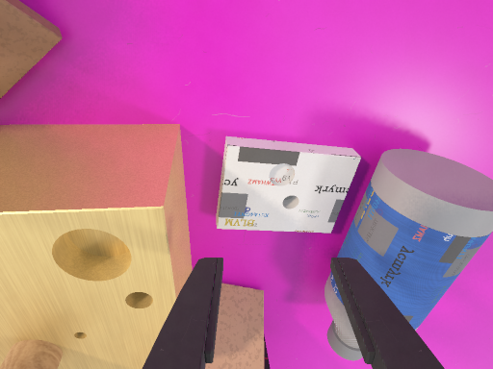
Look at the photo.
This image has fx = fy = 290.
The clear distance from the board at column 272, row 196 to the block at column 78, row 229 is 1.8 cm.
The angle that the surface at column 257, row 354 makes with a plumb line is 21 degrees.
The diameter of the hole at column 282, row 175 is 1.4 cm.
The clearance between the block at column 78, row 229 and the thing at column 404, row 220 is 9.2 cm.
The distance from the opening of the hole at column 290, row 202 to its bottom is 0.9 cm.
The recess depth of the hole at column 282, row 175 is 0.4 cm.
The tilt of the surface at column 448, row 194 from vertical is 0 degrees.
